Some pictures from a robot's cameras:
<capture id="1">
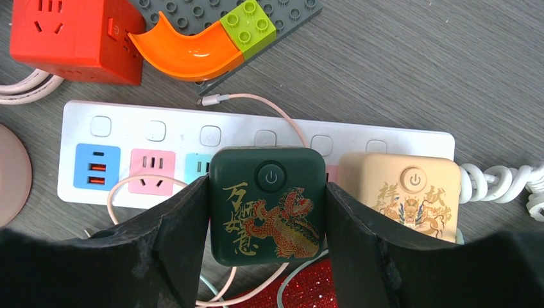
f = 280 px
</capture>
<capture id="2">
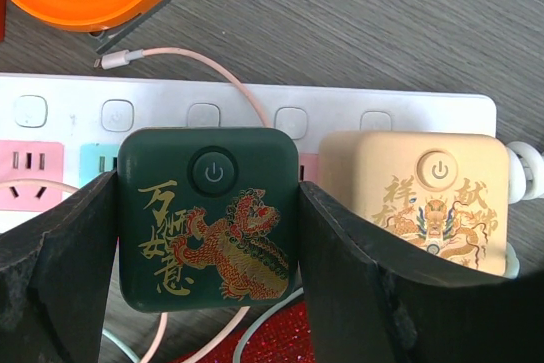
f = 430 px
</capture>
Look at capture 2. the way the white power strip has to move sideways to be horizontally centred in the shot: right.
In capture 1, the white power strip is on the left.
